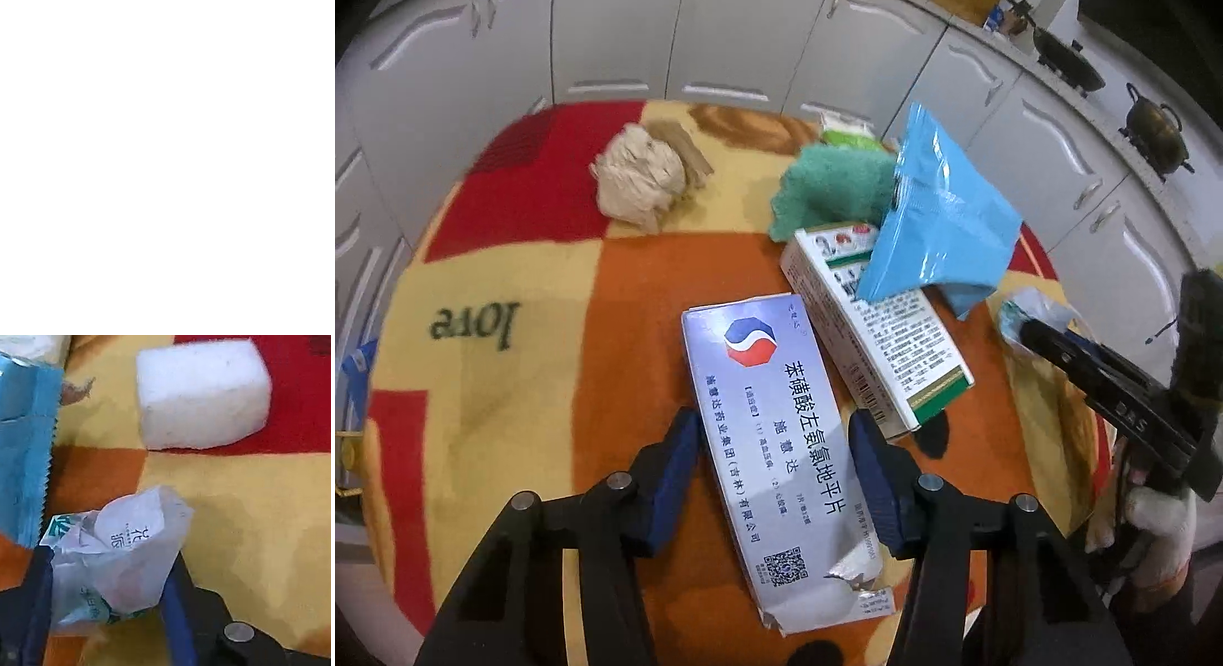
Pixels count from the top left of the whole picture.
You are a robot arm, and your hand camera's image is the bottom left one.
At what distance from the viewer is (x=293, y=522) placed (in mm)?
151

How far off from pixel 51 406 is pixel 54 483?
0.05 metres

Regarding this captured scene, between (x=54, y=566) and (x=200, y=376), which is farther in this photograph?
(x=200, y=376)

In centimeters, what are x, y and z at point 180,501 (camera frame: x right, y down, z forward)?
(0.5, 0.1, 12.2)

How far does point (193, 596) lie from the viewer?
99 millimetres

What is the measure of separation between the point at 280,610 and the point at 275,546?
26mm

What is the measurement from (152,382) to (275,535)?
3.15 inches

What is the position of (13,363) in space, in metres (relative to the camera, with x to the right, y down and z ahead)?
(-0.049, -0.045, 0.115)

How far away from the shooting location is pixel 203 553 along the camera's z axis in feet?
0.48

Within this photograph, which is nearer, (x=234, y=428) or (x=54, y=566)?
(x=54, y=566)

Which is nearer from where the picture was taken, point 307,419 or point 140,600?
point 140,600

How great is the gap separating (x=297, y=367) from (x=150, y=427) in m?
0.10

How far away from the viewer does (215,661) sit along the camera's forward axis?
0.08 meters

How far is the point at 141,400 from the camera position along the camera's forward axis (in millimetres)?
157

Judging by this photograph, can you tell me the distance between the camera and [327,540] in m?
0.14

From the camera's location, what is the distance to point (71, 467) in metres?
0.18

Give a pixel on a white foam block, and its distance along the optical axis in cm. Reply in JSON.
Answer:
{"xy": [203, 392], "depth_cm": 15.6}

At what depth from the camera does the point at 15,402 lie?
0.392ft

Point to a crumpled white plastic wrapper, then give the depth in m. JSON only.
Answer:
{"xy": [121, 556], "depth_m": 0.108}
